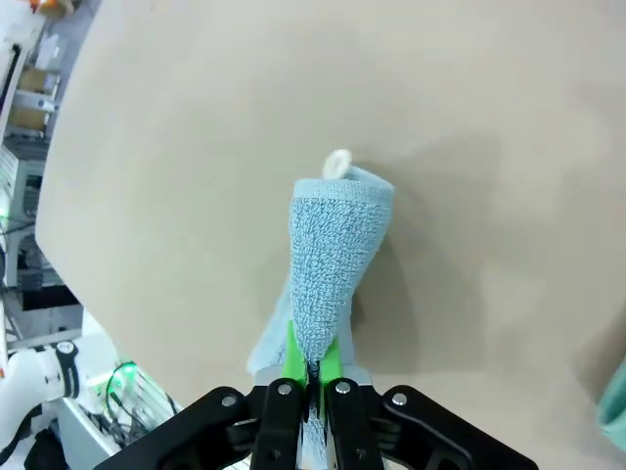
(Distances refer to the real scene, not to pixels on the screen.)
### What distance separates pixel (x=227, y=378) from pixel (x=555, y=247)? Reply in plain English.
Roughly 32.9 cm in a straight line.

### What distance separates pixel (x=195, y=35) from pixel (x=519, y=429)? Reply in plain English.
Roughly 53.4 cm in a straight line.

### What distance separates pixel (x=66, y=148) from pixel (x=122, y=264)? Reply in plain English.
Roughly 31.7 cm in a straight line.

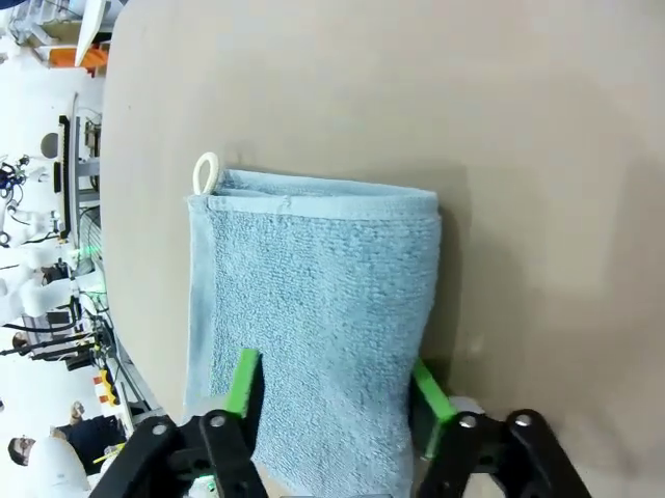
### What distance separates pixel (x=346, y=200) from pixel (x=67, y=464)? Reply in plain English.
Roughly 68.4 cm in a straight line.

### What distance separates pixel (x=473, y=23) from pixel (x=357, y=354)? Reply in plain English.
Roughly 12.5 cm in a straight line.

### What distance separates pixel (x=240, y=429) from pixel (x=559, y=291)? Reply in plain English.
Roughly 10.3 cm in a straight line.

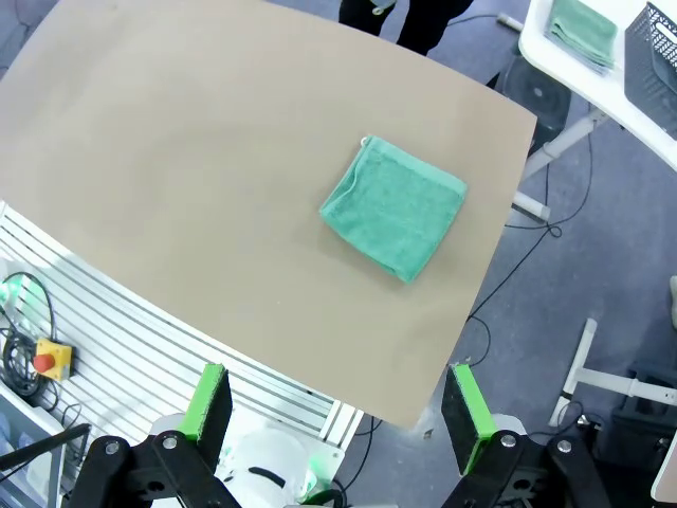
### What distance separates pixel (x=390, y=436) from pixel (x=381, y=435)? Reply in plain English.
Roughly 3.9 cm in a straight line.

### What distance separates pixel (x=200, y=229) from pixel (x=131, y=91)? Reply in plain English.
Roughly 32.6 cm in a straight line.

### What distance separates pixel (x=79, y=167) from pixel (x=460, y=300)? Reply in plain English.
Roughly 71.4 cm in a straight line.

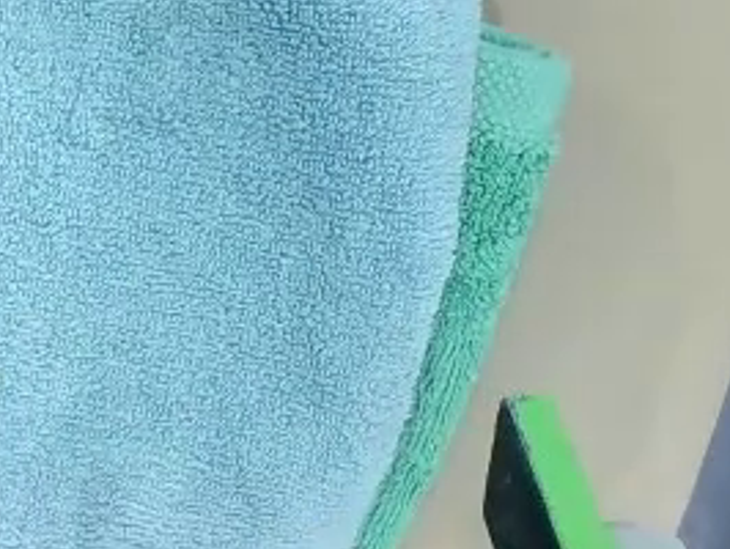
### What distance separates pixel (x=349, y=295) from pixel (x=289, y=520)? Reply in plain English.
Roughly 6.4 cm in a straight line.

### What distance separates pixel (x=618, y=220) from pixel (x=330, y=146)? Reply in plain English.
Roughly 9.9 cm in a straight line.

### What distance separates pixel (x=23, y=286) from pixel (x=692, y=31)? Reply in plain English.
Roughly 18.8 cm in a straight line.

